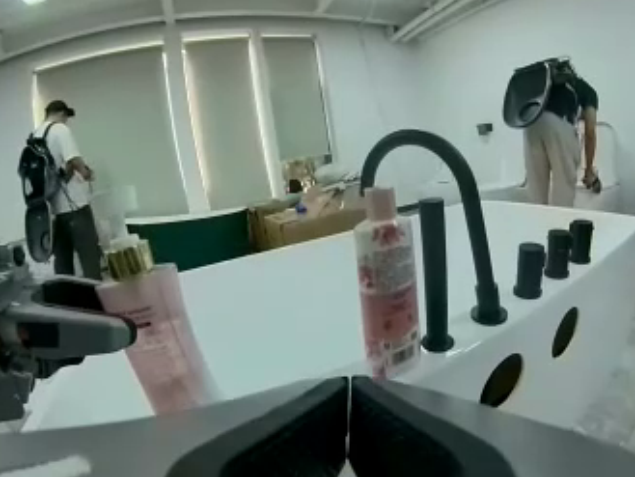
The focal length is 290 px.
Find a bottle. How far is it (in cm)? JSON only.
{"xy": [385, 236], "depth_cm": 26.4}
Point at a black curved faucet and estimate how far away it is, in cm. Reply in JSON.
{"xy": [487, 311], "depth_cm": 36.4}
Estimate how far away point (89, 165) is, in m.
2.299
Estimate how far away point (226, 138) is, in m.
2.901
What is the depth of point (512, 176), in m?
2.493
